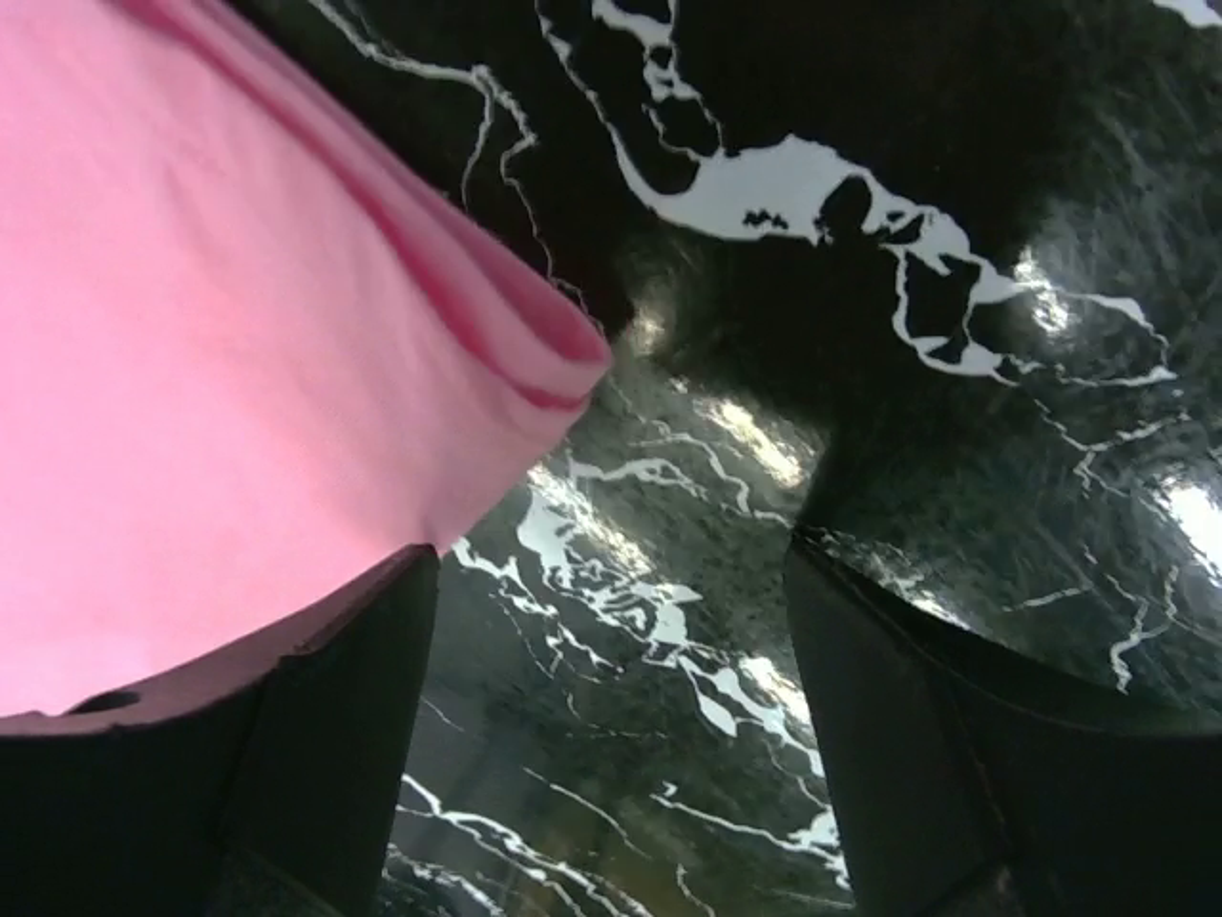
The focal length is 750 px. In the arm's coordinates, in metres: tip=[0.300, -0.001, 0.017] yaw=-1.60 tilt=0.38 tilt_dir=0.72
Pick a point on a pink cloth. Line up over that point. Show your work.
Pink cloth: pixel (277, 373)
Where the gripper would land: (622, 533)
Gap right in the image ~ -0.067 m
Gap up in the image ~ 0.033 m
Image right, in the arm's axes = (cos(yaw), sin(yaw)) = (cos(-1.60), sin(-1.60)) = (-0.029, -1.000)
Image up, in the arm's axes = (-sin(yaw), cos(yaw)) = (1.000, -0.029)
Move = gap right * image right + gap up * image up = -0.067 * (-0.029, -1.000) + 0.033 * (1.000, -0.029) = (0.035, 0.066) m
New position = tip + move = (0.300, -0.001) + (0.035, 0.066) = (0.335, 0.065) m
Length of the move = sqrt(0.035**2 + 0.066**2) = 0.075 m
Lined up already (within 0.02 m)? 0.075 >= 0.02, so no
